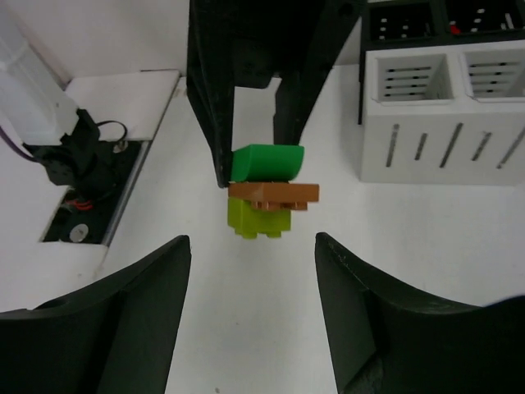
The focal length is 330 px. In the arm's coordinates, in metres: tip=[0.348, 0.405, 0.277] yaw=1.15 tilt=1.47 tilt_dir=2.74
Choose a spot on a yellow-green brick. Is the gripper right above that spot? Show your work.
Yellow-green brick: pixel (250, 222)
Spot straight below the gripper: (295, 342)
Offset right in the picture ≈ -0.007 m
Offset up in the picture ≈ 0.024 m
Picture right, in the arm's axes = (cos(yaw), sin(yaw)) = (cos(1.15), sin(1.15)) = (0.408, 0.913)
Picture up, in the arm's axes = (-sin(yaw), cos(yaw)) = (-0.913, 0.408)
Move = offset right × picture right + offset up × picture up = -0.007 × (0.408, 0.913) + 0.024 × (-0.913, 0.408) = (-0.025, 0.003) m
Target = tip + move = (0.348, 0.405) + (-0.025, 0.003) = (0.323, 0.408) m
Distance to move = √((-0.025)² + 0.003²) = 0.025 m
Lined up (within 0.02 m)? 0.025 ≥ 0.02, so no
